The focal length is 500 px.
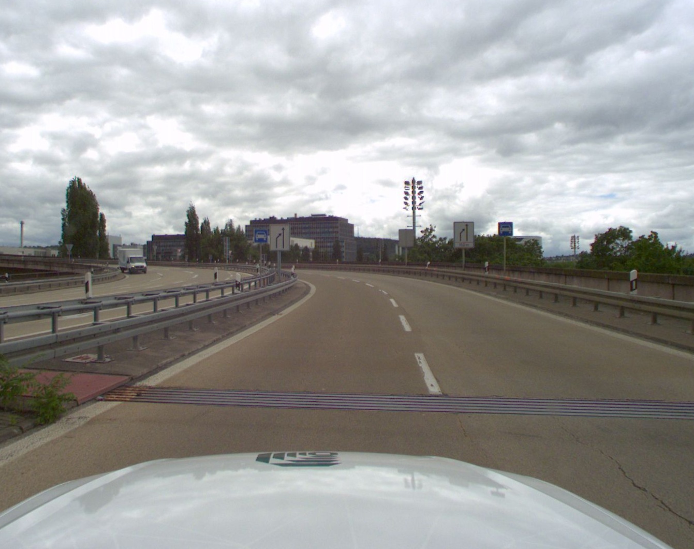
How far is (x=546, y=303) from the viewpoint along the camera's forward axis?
17429mm

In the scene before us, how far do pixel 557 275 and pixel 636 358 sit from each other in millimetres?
11542

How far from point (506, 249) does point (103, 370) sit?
2481 inches

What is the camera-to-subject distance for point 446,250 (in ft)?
213

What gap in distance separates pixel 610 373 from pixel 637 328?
4715 millimetres

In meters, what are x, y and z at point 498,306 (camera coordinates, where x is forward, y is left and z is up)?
(17.50, -4.92, -1.03)

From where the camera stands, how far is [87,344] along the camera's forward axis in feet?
21.5

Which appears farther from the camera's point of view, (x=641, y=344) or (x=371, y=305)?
(x=371, y=305)

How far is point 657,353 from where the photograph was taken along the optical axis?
30.2 feet

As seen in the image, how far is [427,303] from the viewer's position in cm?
1920

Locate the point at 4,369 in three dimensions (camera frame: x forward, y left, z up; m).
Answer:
(5.01, 3.68, -1.01)

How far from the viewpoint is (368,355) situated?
8900mm

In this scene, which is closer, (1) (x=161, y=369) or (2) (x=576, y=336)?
(1) (x=161, y=369)

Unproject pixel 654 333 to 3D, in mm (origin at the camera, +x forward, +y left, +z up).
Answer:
(10989, -6116, -1156)

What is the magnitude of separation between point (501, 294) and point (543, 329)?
935 centimetres

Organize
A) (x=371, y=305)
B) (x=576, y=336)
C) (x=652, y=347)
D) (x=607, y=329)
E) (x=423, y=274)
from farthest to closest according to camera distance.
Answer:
1. (x=423, y=274)
2. (x=371, y=305)
3. (x=607, y=329)
4. (x=576, y=336)
5. (x=652, y=347)

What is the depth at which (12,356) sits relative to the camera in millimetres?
5218

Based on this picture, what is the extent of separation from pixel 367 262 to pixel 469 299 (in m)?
34.3

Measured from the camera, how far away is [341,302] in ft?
67.5

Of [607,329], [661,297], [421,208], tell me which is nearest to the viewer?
[607,329]

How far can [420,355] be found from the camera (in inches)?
351

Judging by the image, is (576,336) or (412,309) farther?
(412,309)

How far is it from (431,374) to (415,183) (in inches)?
2811
